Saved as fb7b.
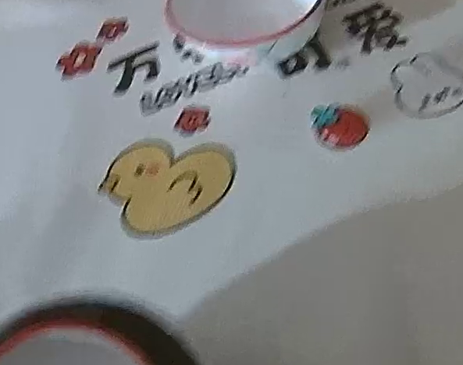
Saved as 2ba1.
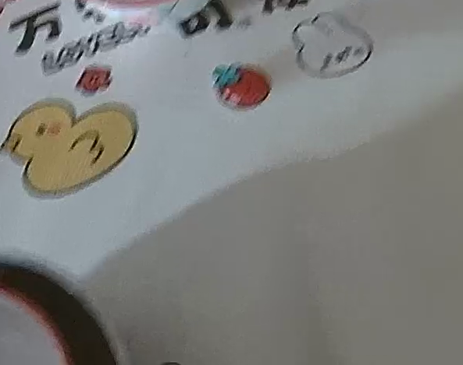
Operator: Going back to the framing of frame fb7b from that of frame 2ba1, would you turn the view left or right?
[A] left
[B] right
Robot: [A] left
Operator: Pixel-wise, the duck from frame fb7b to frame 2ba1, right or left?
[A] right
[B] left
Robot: [B] left
